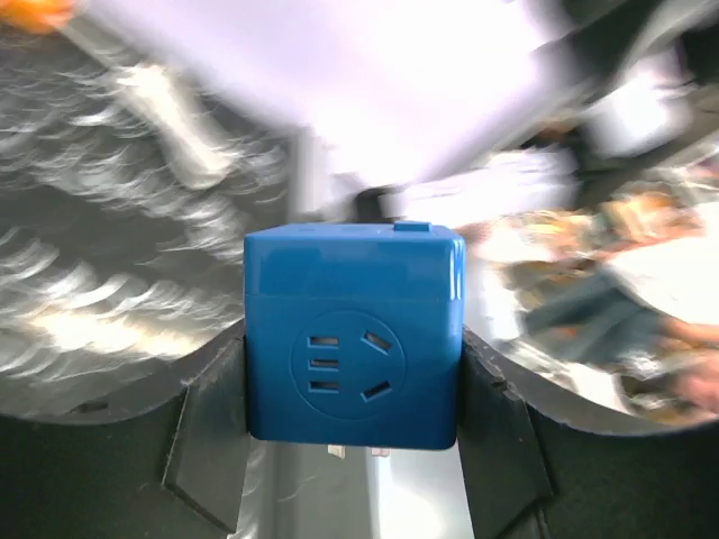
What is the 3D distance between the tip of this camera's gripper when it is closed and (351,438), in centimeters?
4.0

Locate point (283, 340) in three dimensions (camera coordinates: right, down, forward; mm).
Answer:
(-21, 18, 117)

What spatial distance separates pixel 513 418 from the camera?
0.08m

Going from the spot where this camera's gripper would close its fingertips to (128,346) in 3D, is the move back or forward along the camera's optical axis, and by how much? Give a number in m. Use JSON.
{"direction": "forward", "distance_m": 0.241}

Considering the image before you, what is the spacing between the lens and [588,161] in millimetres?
491

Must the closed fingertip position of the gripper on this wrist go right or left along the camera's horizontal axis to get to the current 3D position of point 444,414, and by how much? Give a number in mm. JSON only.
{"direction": "right", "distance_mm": 24}

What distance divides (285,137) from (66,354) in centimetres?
47.5

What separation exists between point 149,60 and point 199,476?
0.63 metres

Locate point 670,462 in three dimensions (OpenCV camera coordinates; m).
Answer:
(0.033, 0.020, 0.046)

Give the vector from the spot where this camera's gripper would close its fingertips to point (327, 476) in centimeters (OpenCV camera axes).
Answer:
(-3.4, 19.9, 31.9)

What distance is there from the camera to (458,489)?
60.2 cm

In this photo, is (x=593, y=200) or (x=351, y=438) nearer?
(x=351, y=438)

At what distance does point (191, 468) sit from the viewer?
81 mm

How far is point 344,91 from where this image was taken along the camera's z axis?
0.75 meters

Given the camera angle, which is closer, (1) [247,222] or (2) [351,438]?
(2) [351,438]

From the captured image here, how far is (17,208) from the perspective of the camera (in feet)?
1.24

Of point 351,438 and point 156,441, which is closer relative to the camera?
point 156,441

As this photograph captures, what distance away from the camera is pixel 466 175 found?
52.4 cm

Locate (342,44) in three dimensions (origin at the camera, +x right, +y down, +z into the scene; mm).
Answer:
(-30, -357, 678)

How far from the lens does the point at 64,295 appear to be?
1.220 ft

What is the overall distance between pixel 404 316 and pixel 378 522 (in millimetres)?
459

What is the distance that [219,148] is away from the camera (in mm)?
584

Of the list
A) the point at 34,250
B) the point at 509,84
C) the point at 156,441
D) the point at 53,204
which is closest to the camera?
the point at 156,441

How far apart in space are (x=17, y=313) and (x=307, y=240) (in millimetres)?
346

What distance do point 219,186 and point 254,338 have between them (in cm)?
48.4

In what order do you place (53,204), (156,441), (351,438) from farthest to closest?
(53,204) → (351,438) → (156,441)

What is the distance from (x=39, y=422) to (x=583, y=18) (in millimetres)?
377
